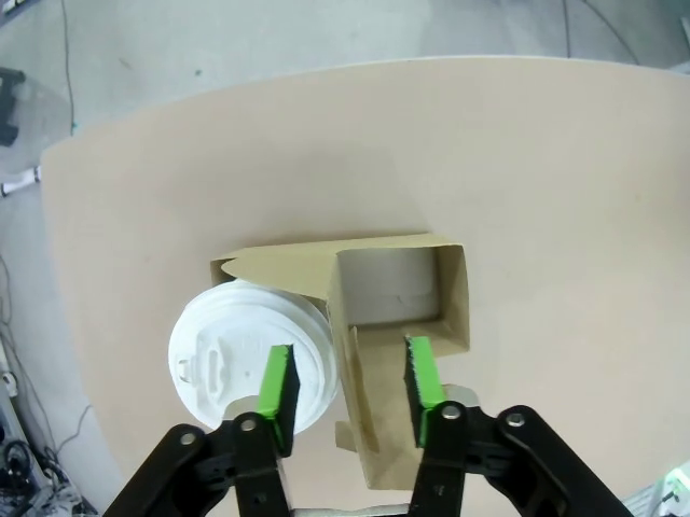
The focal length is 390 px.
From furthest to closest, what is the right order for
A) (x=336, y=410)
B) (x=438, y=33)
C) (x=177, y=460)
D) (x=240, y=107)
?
(x=438, y=33), (x=336, y=410), (x=240, y=107), (x=177, y=460)

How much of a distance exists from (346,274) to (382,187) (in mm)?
85

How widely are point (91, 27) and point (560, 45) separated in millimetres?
1794

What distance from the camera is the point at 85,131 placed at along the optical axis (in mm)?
330

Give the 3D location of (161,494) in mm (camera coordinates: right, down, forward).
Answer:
(-46, 58, 79)

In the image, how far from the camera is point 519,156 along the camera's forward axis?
350 millimetres

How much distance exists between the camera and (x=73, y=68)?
3.666ft

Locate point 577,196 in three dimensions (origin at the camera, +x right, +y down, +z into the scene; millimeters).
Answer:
(244, -71, 356)

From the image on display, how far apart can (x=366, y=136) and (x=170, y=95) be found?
3.618 ft

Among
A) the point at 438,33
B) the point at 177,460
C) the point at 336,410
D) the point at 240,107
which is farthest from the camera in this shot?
the point at 438,33

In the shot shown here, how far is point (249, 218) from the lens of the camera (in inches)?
13.68

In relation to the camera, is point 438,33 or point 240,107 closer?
point 240,107

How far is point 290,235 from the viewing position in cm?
34.9

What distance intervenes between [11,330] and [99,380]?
1520 mm

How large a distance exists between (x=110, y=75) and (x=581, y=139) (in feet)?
4.799

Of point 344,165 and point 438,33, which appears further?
point 438,33

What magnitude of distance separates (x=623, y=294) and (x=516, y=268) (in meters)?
0.155

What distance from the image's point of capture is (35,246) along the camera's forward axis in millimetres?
1225

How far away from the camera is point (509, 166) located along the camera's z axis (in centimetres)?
35.0

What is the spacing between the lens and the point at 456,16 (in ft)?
3.674

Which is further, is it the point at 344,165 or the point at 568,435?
the point at 568,435

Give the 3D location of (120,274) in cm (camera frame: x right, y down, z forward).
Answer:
(-22.5, 1.0, 34.8)

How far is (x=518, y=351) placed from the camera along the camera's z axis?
0.371 m
